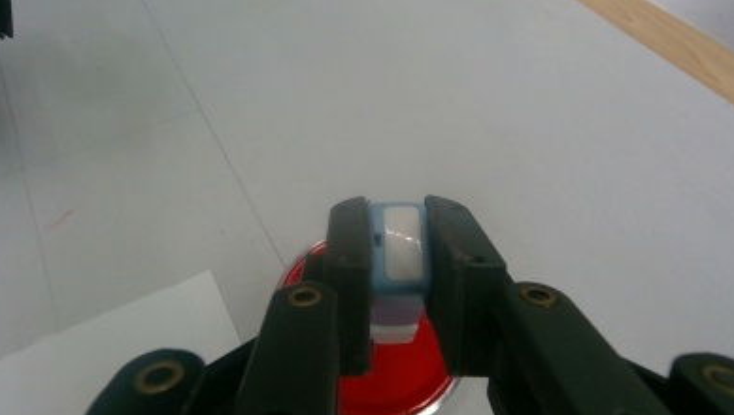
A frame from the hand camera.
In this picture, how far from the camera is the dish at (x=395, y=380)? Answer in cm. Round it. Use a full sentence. Looking through the camera, the dish at (x=395, y=380) is about 15 cm away.
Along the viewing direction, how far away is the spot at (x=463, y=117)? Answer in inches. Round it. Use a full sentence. Relative to the camera, the spot at (x=463, y=117) sits at a depth of 10 in.
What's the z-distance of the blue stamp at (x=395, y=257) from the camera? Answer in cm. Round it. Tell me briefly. The depth of the blue stamp at (x=395, y=257) is 9 cm.
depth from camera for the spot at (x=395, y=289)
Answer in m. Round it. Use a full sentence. The spot at (x=395, y=289) lies at roughly 0.09 m from the camera.
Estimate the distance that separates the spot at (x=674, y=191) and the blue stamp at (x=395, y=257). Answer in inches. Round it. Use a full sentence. The direct distance between the spot at (x=674, y=191) and the blue stamp at (x=395, y=257) works out to 8 in.
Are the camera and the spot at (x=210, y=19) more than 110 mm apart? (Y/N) Y
